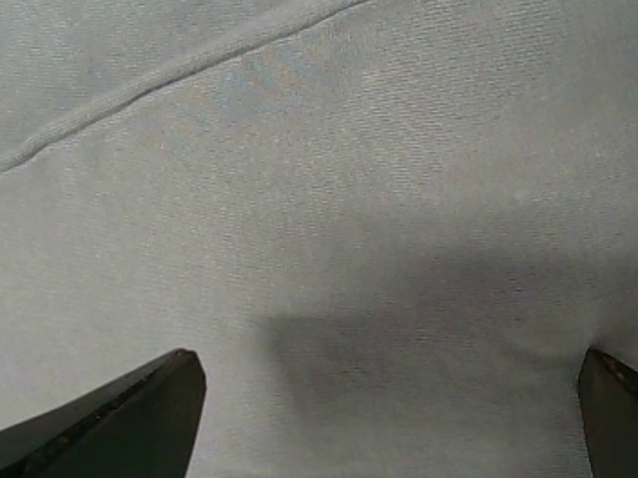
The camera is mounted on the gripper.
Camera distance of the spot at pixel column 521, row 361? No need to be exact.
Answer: 0.15 meters
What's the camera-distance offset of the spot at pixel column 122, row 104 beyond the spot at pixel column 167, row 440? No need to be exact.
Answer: 0.04 meters
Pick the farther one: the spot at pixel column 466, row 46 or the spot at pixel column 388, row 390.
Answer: the spot at pixel column 388, row 390
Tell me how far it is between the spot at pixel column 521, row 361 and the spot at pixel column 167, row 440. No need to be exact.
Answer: 0.07 meters
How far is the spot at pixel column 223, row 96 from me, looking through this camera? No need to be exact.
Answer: 0.16 meters
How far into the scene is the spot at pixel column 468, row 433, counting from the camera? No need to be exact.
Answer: 0.16 meters
